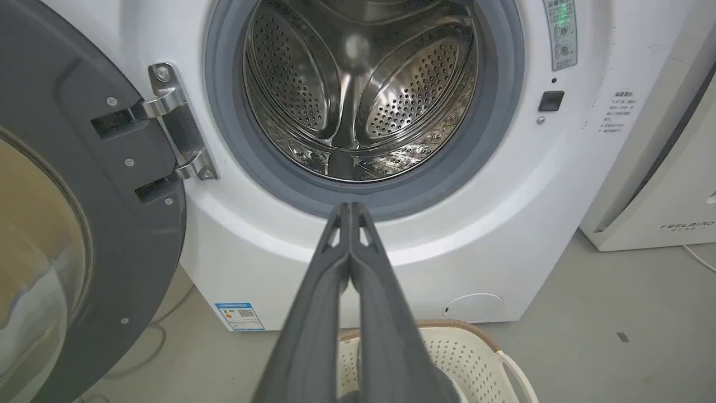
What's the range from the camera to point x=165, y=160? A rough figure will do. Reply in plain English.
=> It's 285 millimetres away.
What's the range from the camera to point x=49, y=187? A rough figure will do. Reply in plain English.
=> It's 224 millimetres away.
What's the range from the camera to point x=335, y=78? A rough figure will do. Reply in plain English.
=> It's 655 millimetres away.
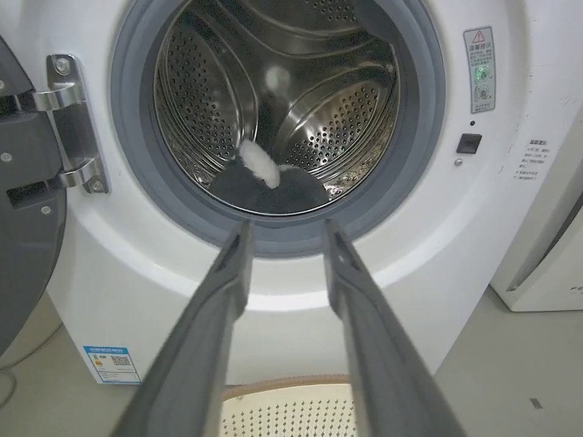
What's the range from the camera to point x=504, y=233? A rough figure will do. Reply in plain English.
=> It's 370 millimetres away.
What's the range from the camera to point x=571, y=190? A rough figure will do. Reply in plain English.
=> It's 581 millimetres away.
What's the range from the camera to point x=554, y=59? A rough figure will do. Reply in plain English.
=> It's 262 millimetres away.
